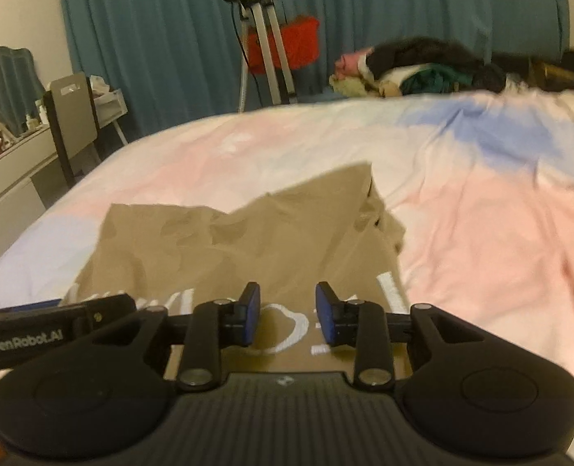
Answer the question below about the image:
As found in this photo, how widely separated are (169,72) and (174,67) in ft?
0.156

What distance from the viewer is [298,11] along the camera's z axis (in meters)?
1.259

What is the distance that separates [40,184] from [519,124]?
61.70 inches

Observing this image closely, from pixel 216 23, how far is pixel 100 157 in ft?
3.170

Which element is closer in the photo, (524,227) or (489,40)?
(524,227)

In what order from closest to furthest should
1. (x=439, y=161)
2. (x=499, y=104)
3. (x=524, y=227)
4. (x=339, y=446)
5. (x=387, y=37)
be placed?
(x=339, y=446)
(x=524, y=227)
(x=439, y=161)
(x=499, y=104)
(x=387, y=37)

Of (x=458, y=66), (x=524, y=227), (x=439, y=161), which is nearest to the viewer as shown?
(x=524, y=227)

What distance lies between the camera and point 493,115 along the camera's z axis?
0.398m

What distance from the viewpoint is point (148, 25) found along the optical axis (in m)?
1.372

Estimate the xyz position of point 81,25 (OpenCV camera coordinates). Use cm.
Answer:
(-139.3, -138.8, 135.0)

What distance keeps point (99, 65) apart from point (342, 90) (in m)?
1.587

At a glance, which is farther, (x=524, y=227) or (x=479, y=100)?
(x=479, y=100)

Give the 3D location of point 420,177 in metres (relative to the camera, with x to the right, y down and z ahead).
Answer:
(0.150, -0.062, 0.316)

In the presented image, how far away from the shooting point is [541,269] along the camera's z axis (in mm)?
189

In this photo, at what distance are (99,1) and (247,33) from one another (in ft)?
4.372

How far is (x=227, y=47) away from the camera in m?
1.425

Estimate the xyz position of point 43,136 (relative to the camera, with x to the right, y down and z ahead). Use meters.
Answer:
(-1.084, -0.415, 0.988)

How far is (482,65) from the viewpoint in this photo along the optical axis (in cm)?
91.1

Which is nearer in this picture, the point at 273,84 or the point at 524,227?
the point at 524,227

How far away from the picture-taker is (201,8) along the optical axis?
1.311 metres

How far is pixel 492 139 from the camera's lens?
0.350 m

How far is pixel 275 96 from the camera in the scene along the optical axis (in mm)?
1053

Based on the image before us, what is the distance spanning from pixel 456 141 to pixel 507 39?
4.842 feet
